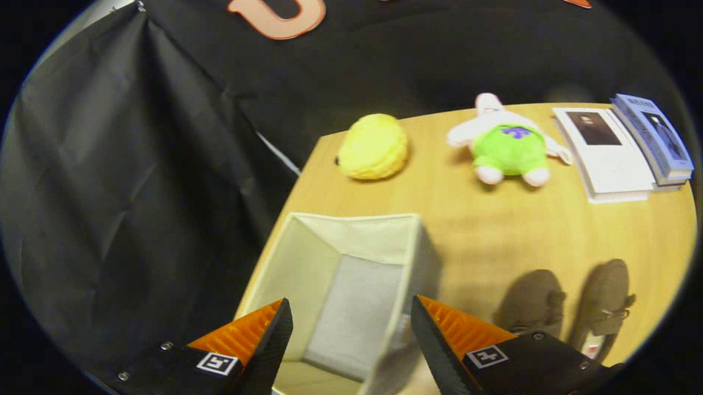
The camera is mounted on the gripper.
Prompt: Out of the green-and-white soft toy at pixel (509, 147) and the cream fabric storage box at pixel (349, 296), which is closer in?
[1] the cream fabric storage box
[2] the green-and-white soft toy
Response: [2] the green-and-white soft toy

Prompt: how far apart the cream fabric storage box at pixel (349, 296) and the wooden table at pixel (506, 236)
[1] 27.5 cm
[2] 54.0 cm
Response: [1] 27.5 cm

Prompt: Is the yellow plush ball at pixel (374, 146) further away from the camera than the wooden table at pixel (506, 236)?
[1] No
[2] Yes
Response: [2] Yes

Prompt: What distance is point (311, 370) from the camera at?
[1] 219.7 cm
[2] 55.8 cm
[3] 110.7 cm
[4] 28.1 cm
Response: [4] 28.1 cm

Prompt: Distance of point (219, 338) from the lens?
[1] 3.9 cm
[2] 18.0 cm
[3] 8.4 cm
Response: [3] 8.4 cm

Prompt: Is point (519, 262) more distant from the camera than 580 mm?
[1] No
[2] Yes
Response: [1] No

